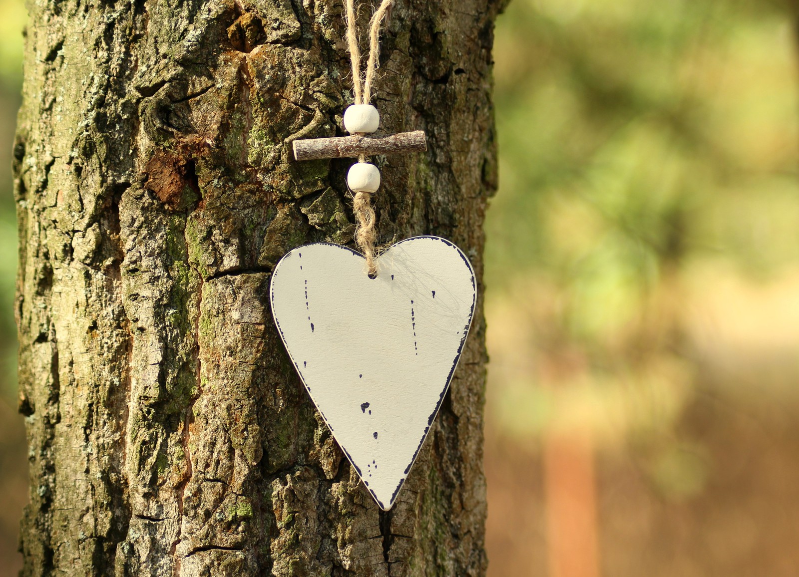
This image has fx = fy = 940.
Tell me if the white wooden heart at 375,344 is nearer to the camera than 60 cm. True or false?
true
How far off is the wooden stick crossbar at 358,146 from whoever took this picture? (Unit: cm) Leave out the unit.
33.6
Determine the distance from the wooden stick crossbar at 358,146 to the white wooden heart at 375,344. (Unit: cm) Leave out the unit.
7.2
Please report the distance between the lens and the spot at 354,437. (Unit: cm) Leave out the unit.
34.2
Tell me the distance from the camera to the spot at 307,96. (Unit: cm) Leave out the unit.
34.2
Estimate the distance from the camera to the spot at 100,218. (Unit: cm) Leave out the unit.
35.0
